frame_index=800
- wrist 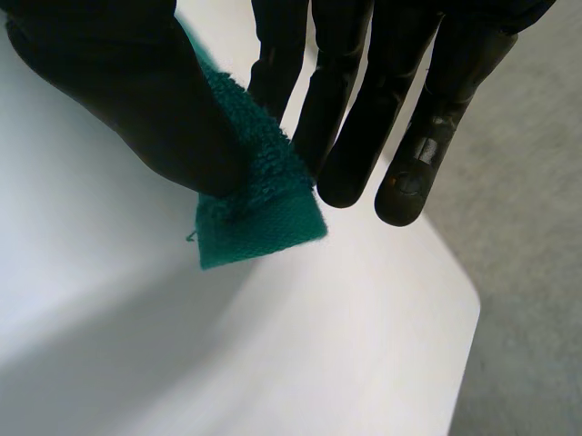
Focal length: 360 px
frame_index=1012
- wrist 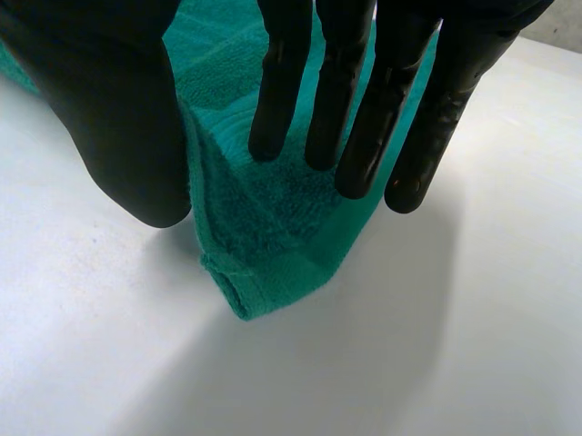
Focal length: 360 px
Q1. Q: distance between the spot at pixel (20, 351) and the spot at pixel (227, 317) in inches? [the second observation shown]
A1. 2.2 inches

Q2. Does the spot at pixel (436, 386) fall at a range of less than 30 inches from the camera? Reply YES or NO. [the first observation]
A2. YES

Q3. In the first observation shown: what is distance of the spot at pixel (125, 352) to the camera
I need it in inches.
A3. 10.0 inches

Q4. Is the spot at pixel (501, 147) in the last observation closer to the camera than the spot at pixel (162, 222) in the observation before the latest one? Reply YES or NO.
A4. YES

